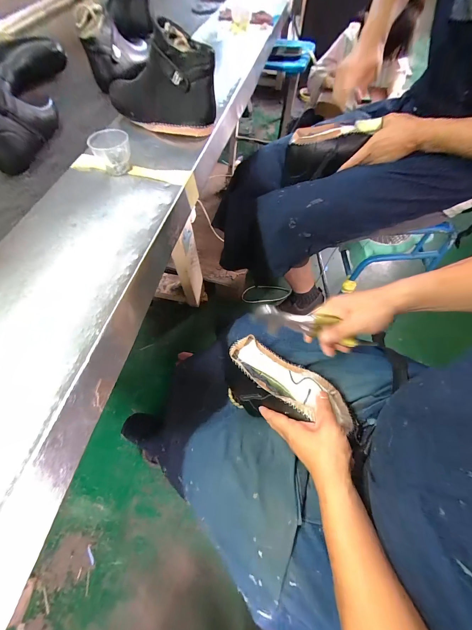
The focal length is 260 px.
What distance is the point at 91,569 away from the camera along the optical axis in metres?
0.71

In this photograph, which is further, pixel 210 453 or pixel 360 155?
pixel 360 155

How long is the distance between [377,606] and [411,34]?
1.32 meters

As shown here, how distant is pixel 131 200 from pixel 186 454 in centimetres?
42.3

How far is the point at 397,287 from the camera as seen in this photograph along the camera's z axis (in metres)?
0.35

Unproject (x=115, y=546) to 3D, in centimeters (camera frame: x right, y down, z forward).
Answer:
(-32.6, 62.4, 71.1)

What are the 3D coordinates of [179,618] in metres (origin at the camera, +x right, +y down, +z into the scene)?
(-0.145, 0.772, 0.671)

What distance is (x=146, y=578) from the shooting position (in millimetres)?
695

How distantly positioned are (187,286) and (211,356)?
17.90 inches

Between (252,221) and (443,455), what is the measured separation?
72.8cm

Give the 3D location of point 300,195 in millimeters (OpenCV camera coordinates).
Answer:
(152, -283, 622)

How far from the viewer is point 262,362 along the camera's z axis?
1.442ft

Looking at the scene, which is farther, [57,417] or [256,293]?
[256,293]

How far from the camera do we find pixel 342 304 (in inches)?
14.73

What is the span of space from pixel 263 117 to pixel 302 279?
4.606 ft

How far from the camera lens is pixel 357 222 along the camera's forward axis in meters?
0.62

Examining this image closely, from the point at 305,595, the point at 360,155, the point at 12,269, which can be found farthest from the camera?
the point at 360,155

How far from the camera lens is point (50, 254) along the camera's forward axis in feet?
1.25

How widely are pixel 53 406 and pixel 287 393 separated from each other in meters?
0.30

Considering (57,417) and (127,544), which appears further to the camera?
(127,544)

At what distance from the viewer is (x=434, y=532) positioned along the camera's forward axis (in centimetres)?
21.7

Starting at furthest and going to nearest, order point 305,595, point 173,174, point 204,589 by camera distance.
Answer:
point 204,589
point 173,174
point 305,595

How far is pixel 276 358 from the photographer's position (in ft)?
1.46
